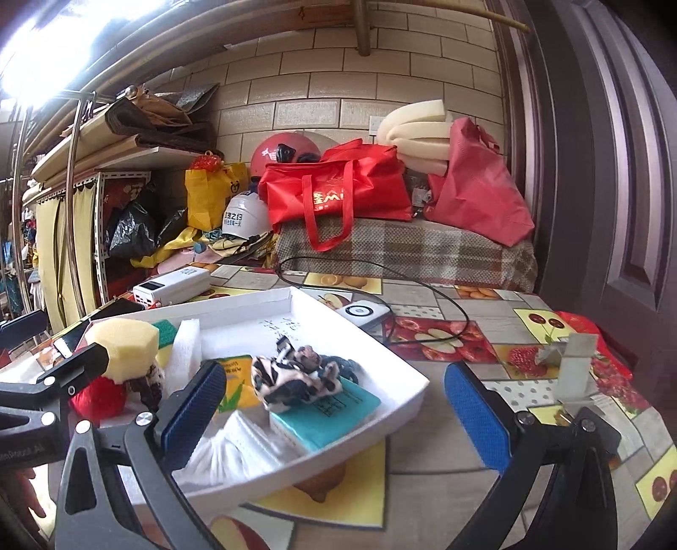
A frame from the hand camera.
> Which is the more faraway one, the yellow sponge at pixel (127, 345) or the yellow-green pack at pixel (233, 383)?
yellow-green pack
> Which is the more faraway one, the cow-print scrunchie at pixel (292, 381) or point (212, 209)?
point (212, 209)
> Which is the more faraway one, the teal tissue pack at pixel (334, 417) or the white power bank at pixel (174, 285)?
white power bank
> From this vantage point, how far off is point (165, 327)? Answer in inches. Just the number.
9.9
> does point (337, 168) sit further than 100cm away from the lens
no
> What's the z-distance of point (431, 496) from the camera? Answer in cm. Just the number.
12.8
